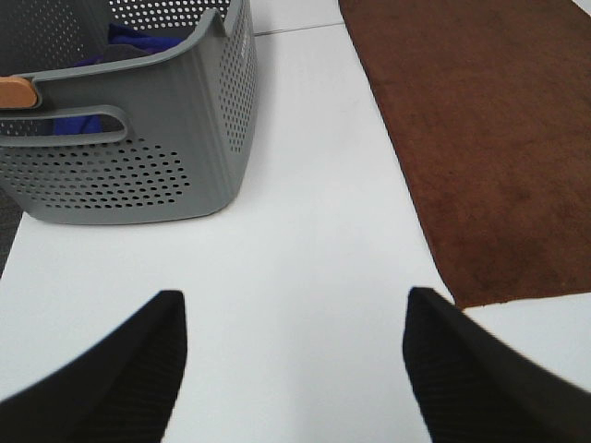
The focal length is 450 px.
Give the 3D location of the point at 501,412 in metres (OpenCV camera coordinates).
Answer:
(0.032, 0.033, 0.071)

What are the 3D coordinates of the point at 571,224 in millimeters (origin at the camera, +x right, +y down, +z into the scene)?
(255, 22, 423)

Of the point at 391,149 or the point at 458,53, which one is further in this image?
the point at 458,53

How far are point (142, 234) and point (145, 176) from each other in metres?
0.079

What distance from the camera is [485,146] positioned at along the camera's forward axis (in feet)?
1.638

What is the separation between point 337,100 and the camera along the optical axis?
577 millimetres

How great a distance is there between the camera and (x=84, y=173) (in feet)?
1.328

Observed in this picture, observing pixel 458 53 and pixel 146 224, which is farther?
pixel 458 53

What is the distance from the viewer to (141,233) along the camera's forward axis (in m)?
0.463

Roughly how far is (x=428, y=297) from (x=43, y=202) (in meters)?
0.436

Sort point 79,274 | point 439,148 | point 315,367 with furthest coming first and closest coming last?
point 439,148 > point 79,274 > point 315,367

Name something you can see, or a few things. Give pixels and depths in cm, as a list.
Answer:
- basket (138, 175): 40.9 cm

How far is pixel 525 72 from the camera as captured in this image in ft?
1.891

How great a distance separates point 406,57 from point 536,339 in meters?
0.403

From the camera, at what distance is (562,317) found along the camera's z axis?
36.8 centimetres

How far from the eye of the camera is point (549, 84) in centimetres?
55.8

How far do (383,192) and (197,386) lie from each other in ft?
0.833

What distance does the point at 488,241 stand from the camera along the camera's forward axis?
0.420 metres
